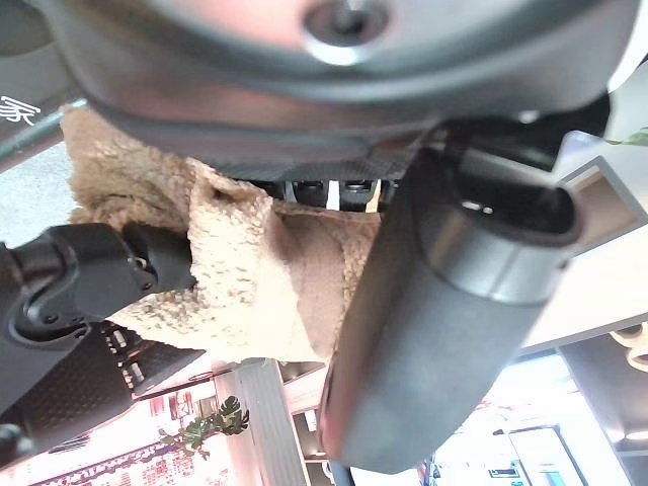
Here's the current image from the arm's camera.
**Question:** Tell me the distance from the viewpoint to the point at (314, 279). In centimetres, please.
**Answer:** I'd say 10.2 cm.

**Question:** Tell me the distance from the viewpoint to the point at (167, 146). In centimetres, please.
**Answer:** I'd say 6.3 cm.

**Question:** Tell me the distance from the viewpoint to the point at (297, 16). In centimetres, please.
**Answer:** I'd say 3.9 cm.

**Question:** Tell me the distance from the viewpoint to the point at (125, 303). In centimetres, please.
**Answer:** I'd say 10.7 cm.

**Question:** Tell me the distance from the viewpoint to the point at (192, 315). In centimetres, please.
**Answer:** I'd say 11.0 cm.

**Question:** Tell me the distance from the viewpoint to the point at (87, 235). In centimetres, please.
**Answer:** I'd say 10.4 cm.

